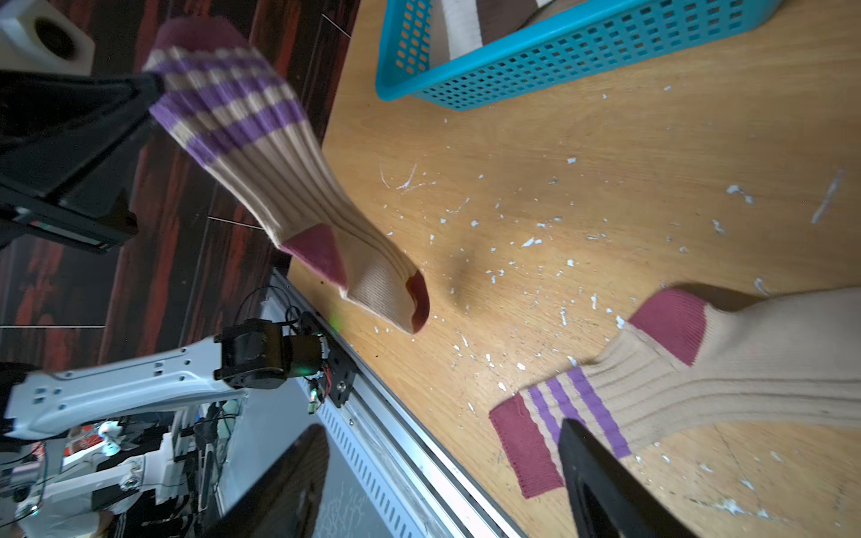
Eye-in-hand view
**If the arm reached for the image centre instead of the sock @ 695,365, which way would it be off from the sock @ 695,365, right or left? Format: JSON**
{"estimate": "left"}

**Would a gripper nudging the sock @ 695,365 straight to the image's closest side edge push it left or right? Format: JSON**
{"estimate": "right"}

